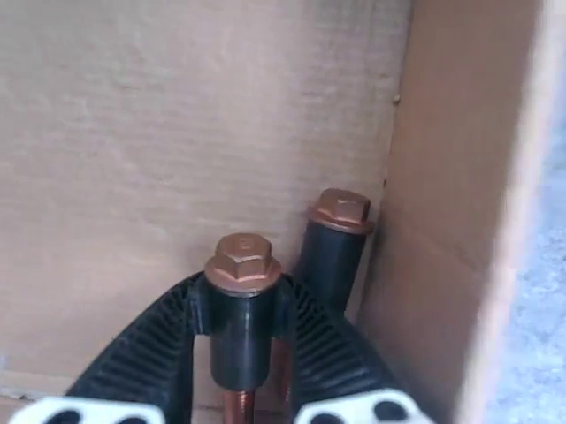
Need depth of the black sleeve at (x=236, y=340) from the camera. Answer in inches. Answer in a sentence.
The black sleeve at (x=236, y=340) is at a depth of 4.4 inches.
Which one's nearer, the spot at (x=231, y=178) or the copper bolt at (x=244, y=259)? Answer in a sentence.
Comparing the spot at (x=231, y=178) and the copper bolt at (x=244, y=259), the smaller distance from the camera belongs to the copper bolt at (x=244, y=259).
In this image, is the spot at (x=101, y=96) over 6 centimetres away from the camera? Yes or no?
yes
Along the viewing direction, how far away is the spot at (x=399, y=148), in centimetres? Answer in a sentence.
The camera is separated from the spot at (x=399, y=148) by 12.1 centimetres.
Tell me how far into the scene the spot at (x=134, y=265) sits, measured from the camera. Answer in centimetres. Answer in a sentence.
The spot at (x=134, y=265) appears at a camera distance of 14.2 centimetres.
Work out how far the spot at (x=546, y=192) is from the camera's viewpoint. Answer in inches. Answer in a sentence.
The distance between the lens and the spot at (x=546, y=192) is 4.9 inches.
